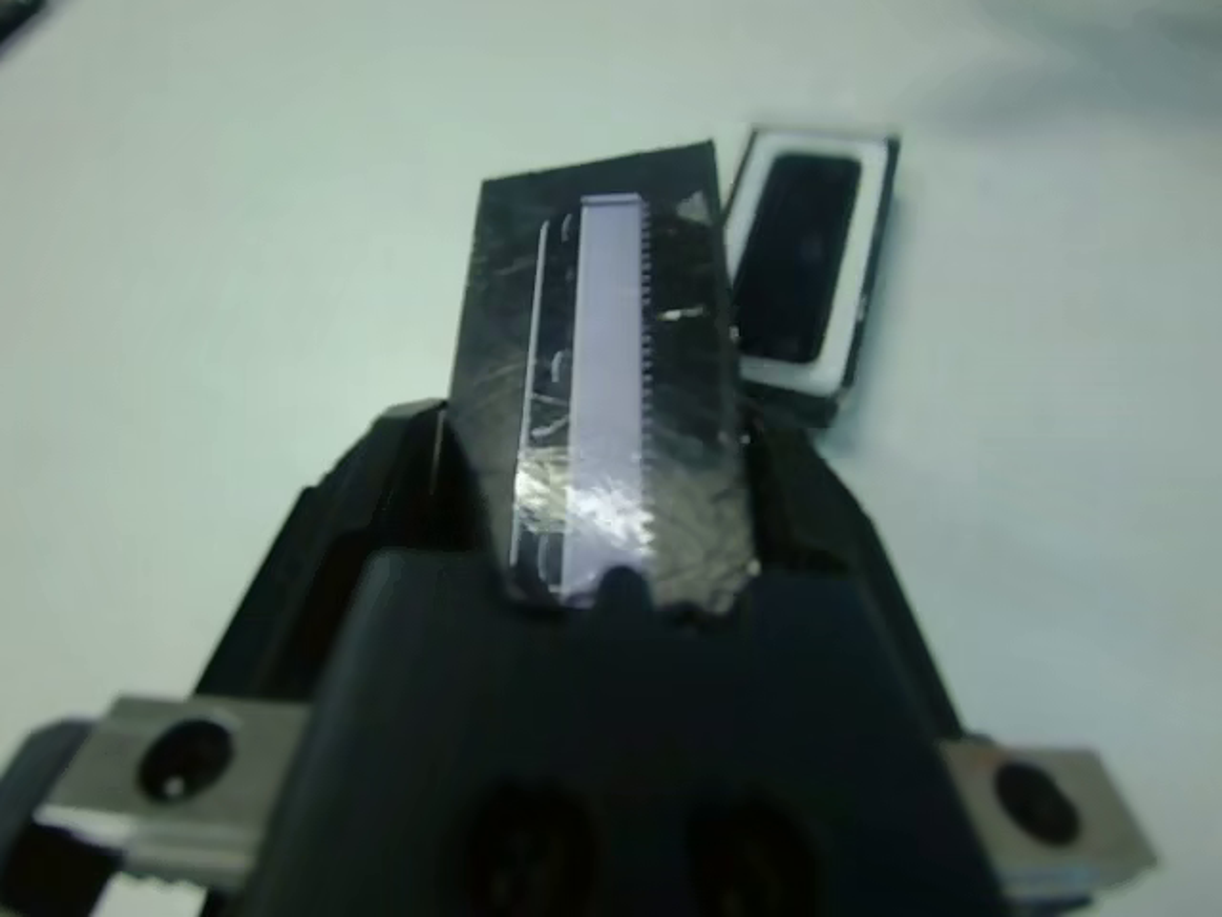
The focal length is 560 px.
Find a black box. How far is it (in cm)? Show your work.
Pixel: (596, 367)
Endpoints: (450, 402), (735, 375)
Size in the image = sqrt((735 - 450)^2 + (402 - 375)^2) = 286 px
Actual size ≈ 5.1 cm
Distance = focal length * actual size / size in the image = 560 * 5.1 / 286 = 10.0 cm
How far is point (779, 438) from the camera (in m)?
0.095
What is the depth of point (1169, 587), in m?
0.136
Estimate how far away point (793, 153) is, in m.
0.189
